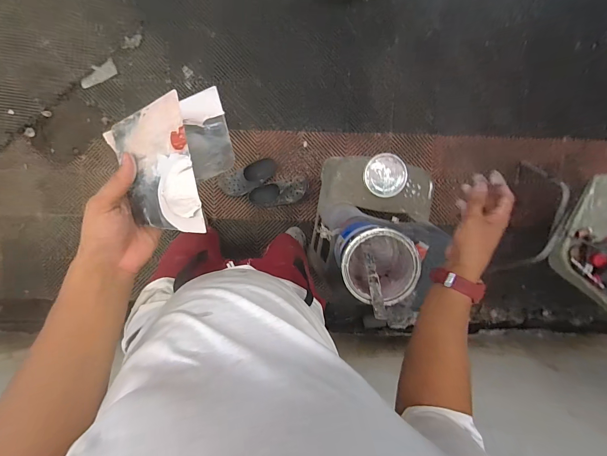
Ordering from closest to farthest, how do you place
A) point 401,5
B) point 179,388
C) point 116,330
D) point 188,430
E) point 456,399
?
point 188,430
point 179,388
point 116,330
point 456,399
point 401,5

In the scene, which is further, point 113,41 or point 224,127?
point 113,41

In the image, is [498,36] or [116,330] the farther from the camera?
[498,36]

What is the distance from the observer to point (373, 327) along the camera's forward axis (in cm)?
160.7

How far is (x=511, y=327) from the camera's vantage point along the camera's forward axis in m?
1.544

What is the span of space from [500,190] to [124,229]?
53.5cm

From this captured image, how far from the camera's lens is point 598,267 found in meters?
1.166

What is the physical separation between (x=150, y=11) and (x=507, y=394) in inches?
85.54

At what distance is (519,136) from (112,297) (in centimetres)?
167.3

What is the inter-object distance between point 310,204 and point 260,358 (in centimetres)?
116.4

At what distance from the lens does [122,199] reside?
354 millimetres

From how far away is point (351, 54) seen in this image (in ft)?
4.478

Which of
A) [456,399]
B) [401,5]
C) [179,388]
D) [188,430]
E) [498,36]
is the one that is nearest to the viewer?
[188,430]

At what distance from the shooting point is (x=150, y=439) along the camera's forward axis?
0.670 feet

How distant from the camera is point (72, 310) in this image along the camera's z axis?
1.079 ft

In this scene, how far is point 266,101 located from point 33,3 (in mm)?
1075

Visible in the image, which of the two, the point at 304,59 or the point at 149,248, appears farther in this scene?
the point at 304,59

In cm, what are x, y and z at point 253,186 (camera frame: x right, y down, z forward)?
(-23.1, -19.0, 140.9)

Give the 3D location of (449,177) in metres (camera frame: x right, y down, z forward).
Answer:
(0.662, -0.230, 1.393)

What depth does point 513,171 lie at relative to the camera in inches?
55.66

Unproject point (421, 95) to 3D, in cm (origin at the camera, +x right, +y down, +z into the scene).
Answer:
(52.8, -59.3, 137.6)

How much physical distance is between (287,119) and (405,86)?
0.544 metres

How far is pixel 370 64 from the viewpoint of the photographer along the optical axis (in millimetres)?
1366
